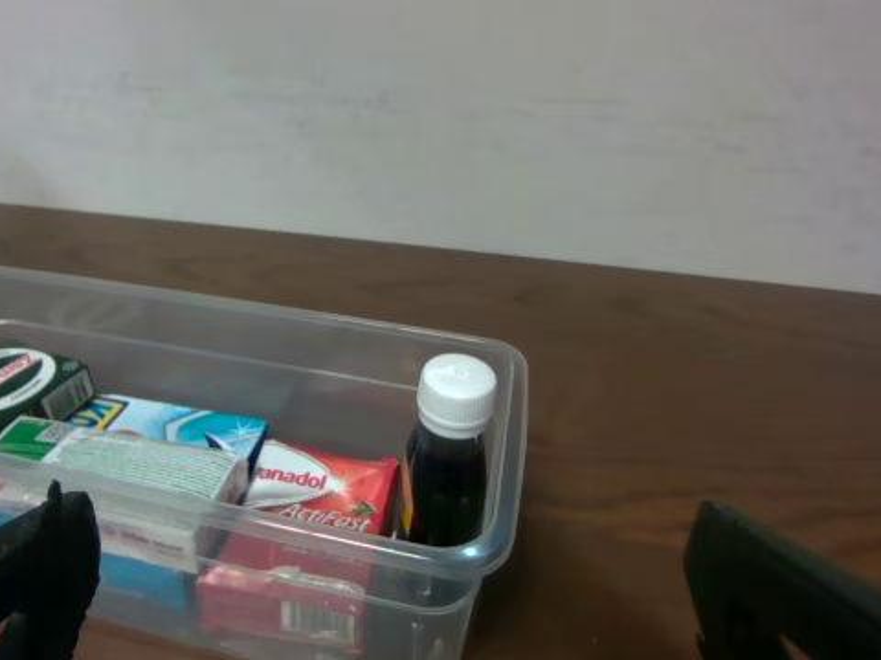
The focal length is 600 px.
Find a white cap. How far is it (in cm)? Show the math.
Location: (456, 391)
Edges: (447, 437), (463, 355)
Size in pixels = √((463 − 447)² + (437 − 355)²) = 84 px
Physical size ≈ 3.4 cm
Distance = focal length × physical size ÷ size in pixels = 600 × 3.4 ÷ 84 = 24.3 cm
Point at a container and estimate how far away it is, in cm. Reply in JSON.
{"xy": [312, 369], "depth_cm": 32.4}
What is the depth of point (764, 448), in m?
0.369
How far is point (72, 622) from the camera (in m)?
0.088
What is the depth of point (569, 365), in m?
0.441
